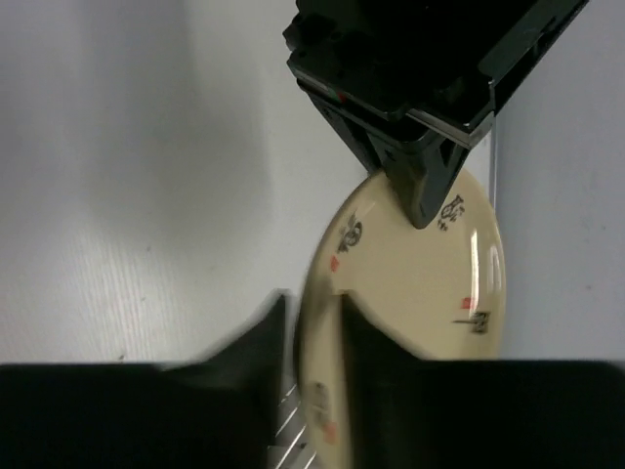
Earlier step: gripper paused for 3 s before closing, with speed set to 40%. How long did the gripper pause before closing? It paused for 3 s.
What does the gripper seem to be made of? It seems to be made mostly of black plastic.
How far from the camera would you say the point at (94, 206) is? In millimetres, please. 295 mm
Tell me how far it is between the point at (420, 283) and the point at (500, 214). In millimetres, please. 573 mm
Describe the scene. A black gripper reaches down from the top and seems to be touching or holding the rim of a cream, rounded item with small dark and red designs. Behind it is a plain pale grey surface. Dark, blurred shapes cover much of the bottom of the view.
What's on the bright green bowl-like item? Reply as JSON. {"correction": "The bowl-like item is cream, not bright green.", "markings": "small dark and red designs"}
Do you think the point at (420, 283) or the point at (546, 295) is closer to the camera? the point at (420, 283)
